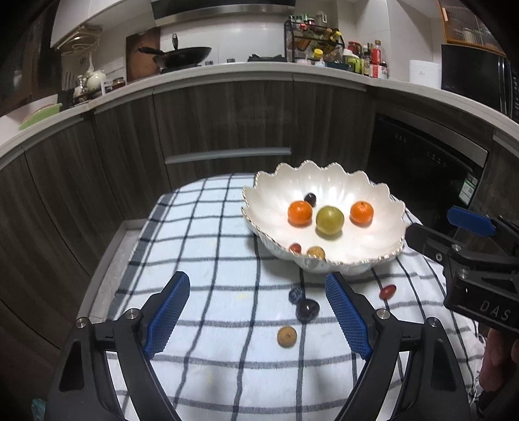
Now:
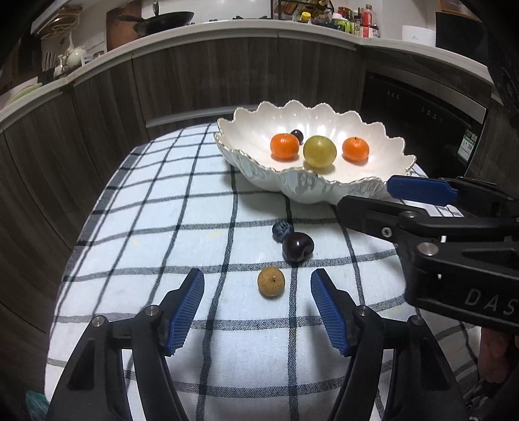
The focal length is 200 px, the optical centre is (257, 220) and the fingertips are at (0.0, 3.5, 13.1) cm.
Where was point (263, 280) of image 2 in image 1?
[281, 336]
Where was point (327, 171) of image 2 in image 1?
[335, 237]
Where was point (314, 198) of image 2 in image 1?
[323, 270]
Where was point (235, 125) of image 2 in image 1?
[257, 190]
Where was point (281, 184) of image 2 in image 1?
[297, 262]
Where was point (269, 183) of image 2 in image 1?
[287, 259]
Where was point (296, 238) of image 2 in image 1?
[307, 303]
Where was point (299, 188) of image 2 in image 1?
[311, 265]
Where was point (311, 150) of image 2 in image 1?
[323, 221]
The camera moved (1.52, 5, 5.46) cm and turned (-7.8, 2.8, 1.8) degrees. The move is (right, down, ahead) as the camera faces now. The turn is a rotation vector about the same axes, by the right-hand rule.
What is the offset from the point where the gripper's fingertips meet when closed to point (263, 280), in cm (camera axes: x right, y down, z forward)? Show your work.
Same point in image 1: (281, 336)
Lens distortion: too large to triangulate
Depth ≈ 14.3 cm
Right of the camera ≈ 0.5 cm
Down from the camera ≈ 4.5 cm
From the fingertips = (right, down, depth) − fingertips = (0.5, 4.5, 14.3) − (0.0, 3.5, 13.1) = (0.5, 1.0, 1.2) cm
Between the fingers? maybe
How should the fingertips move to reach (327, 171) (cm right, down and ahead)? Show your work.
Same point in image 1: (335, 237)
Lens distortion: too large to triangulate
Depth ≈ 26.7 cm
Right of the camera ≈ 10.0 cm
Down from the camera ≈ -6.9 cm
From the fingertips = (right, down, depth) − fingertips = (10.0, -6.9, 26.7) − (0.0, 3.5, 13.1) = (10.0, -10.4, 13.6) cm
Between the fingers? no
